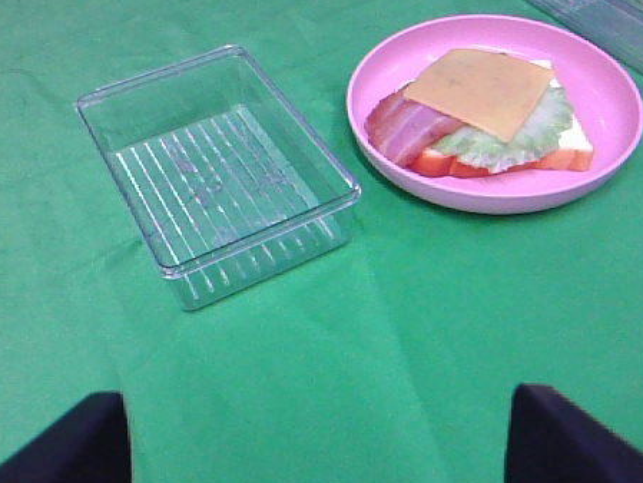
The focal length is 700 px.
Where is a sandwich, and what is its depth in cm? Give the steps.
Location: (484, 112)
Edges: (371, 113), (574, 113)
Span in pixels = 574 − 371 = 203 px
Physical span ≈ 14.5 cm
Depth = focal length × physical span / span in pixels = 700 × 14.5 / 203 = 50.0 cm
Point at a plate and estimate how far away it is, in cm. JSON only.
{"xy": [606, 98], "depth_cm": 53.3}
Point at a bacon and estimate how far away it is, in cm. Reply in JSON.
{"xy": [401, 126], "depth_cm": 50.4}
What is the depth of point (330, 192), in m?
0.470
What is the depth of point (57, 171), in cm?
53.1
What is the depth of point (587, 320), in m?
0.424
